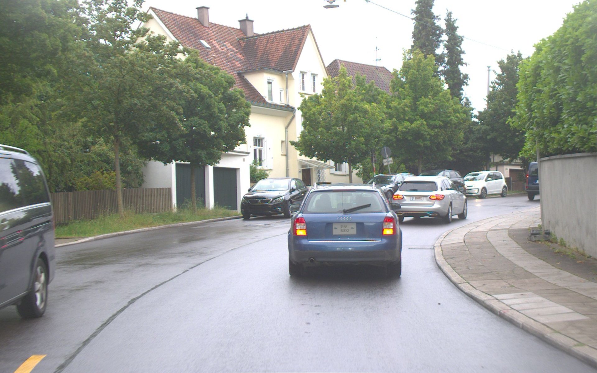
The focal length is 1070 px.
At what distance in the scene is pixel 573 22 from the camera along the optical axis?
667 inches

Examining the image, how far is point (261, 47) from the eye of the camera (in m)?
60.6

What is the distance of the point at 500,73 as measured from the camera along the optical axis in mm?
69806

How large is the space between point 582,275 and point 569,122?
4448 millimetres

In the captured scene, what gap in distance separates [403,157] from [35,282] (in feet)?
146

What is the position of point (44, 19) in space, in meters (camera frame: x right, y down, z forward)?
(-4.86, -3.14, 20.61)

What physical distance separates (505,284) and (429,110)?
4198 centimetres

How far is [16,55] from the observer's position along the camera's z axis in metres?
20.7

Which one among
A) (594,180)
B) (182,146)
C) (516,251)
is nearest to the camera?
(594,180)

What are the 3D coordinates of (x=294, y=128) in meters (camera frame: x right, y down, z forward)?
(-0.08, -2.95, 57.94)

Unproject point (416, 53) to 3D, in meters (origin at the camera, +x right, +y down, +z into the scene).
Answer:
(6.57, -7.02, 58.21)

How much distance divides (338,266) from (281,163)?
137 ft

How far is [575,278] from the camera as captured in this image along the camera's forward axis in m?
15.0

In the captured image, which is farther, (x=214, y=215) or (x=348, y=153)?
(x=348, y=153)

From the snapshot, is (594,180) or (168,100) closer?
(594,180)

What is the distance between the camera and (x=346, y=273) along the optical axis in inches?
599

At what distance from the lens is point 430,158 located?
5808 centimetres

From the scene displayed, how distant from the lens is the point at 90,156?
38197 millimetres

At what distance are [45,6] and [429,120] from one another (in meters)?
37.1

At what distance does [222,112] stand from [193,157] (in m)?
1.88

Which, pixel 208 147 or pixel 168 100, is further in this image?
pixel 208 147

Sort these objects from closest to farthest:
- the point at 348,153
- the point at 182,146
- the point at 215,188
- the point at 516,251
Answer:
1. the point at 516,251
2. the point at 182,146
3. the point at 215,188
4. the point at 348,153

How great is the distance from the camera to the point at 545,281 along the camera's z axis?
14.9 meters
